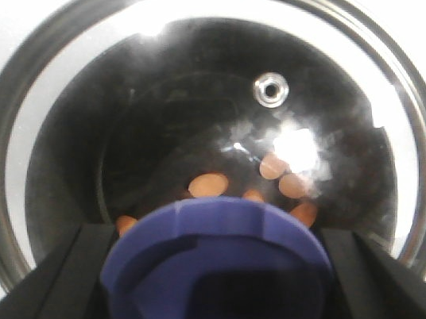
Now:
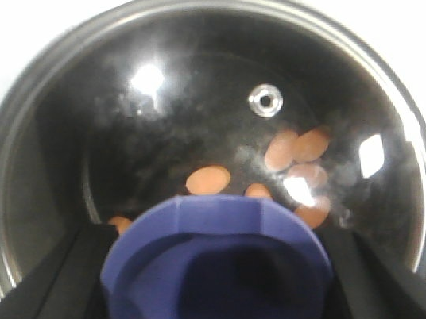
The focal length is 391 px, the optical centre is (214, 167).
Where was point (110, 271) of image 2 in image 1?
moved
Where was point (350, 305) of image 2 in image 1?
on the gripper
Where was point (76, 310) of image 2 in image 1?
on the gripper
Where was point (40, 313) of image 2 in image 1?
on the gripper
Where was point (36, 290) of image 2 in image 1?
on the gripper
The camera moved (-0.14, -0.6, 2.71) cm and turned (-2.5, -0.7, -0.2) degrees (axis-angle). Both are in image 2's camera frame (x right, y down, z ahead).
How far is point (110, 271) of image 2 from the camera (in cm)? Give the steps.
Same point in image 1: it moved, so can't triangulate
Estimated depth ≈ 10.7 cm
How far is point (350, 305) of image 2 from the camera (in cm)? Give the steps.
Same point in image 1: it moves with the camera, so can't triangulate
Estimated depth ≈ 10.4 cm
